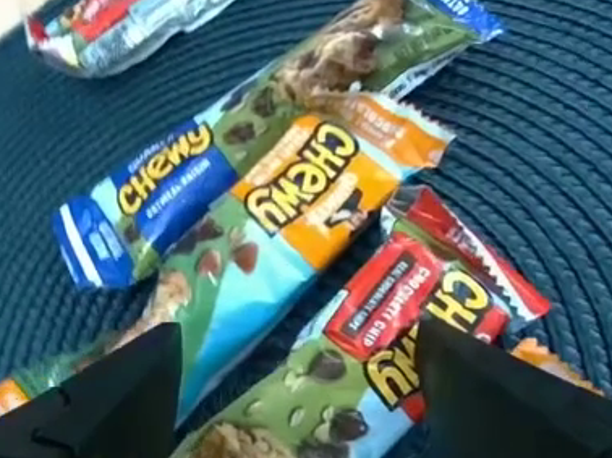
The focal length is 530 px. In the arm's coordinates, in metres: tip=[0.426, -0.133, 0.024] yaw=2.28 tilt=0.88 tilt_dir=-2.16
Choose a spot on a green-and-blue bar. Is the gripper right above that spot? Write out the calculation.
Green-and-blue bar: pixel (276, 413)
Spot straight below the gripper: (309, 356)
Error right in the image ≈ -0.009 m
Error up in the image ≈ -0.012 m
Image right, in the arm's axes = (cos(yaw), sin(yaw)) = (cos(2.28), sin(2.28)) = (-0.651, 0.759)
Image up, in the arm's axes = (-sin(yaw), cos(yaw)) = (-0.759, -0.651)
Move = error right × image right + error up × image up = -0.009 × (-0.651, 0.759) + (-0.012) × (-0.759, -0.651) = (0.015, 0.001) m
Target = tip + move = (0.426, -0.133) + (0.015, 0.001) = (0.441, -0.132) m
Length of the move = √(0.015² + 0.001²) = 0.015 m
Lined up (within 0.02 m)? 0.015 < 0.02, so yes
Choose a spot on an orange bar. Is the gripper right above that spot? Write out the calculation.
Orange bar: pixel (324, 186)
Spot straight below the gripper: (309, 356)
Error right in the image ≈ 0.006 m
Error up in the image ≈ 0.042 m
Image right, in the arm's axes = (cos(yaw), sin(yaw)) = (cos(2.28), sin(2.28)) = (-0.651, 0.759)
Image up, in the arm's axes = (-sin(yaw), cos(yaw)) = (-0.759, -0.651)
Move = error right × image right + error up × image up = 0.006 × (-0.651, 0.759) + 0.042 × (-0.759, -0.651) = (-0.036, -0.023) m
Target = tip + move = (0.426, -0.133) + (-0.036, -0.023) = (0.390, -0.156) m
Length of the move = √((-0.036)² + (-0.023)²) = 0.043 m
Lined up (within 0.02 m)? 0.043 ≥ 0.02, so no
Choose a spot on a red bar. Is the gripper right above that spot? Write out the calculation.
Red bar: pixel (421, 290)
Spot straight below the gripper: (309, 356)
Error right in the image ≈ 0.025 m
Error up in the image ≈ 0.013 m
Image right, in the arm's axes = (cos(yaw), sin(yaw)) = (cos(2.28), sin(2.28)) = (-0.651, 0.759)
Image up, in the arm's axes = (-sin(yaw), cos(yaw)) = (-0.759, -0.651)
Move = error right × image right + error up × image up = 0.025 × (-0.651, 0.759) + 0.013 × (-0.759, -0.651) = (-0.026, 0.011) m
Target = tip + move = (0.426, -0.133) + (-0.026, 0.011) = (0.400, -0.122) m
Length of the move = √((-0.026)² + 0.011²) = 0.028 m
Lined up (within 0.02 m)? 0.028 ≥ 0.02, so no
